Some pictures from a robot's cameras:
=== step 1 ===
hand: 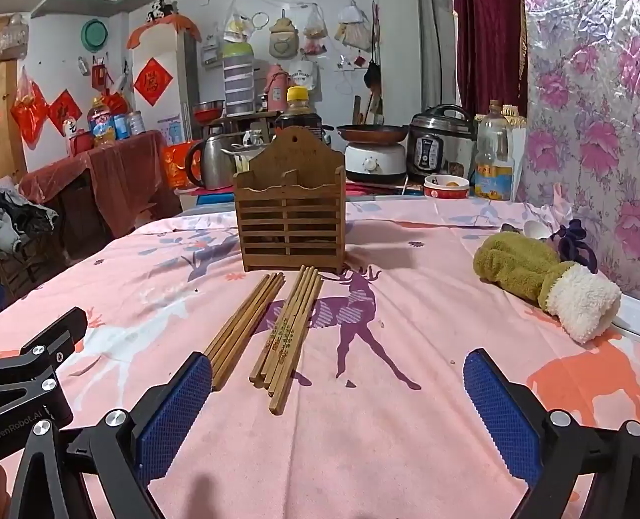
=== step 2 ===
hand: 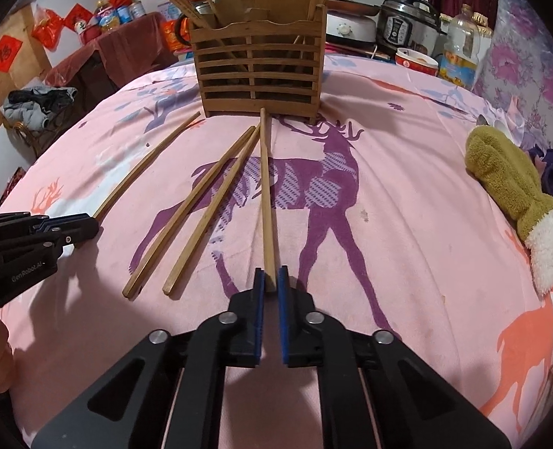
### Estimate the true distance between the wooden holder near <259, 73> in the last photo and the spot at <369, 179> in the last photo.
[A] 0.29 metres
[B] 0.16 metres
[B]

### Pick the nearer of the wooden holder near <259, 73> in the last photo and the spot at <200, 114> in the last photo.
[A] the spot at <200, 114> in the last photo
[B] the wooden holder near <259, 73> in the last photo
[B]

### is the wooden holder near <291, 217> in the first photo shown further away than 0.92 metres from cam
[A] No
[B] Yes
[A]

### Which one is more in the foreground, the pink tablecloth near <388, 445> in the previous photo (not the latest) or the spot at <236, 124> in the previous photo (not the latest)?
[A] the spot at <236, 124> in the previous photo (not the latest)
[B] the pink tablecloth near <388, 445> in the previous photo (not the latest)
[B]

